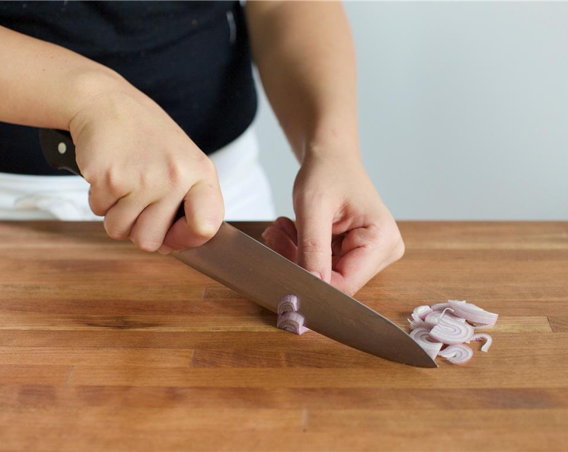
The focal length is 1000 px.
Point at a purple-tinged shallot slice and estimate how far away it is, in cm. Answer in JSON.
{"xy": [472, 312], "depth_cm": 72.6}
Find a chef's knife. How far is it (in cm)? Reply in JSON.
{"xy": [278, 279], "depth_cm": 72.1}
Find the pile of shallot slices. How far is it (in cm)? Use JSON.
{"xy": [451, 329], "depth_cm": 71.2}
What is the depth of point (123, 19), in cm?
92.0
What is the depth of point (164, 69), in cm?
95.8
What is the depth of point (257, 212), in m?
1.072
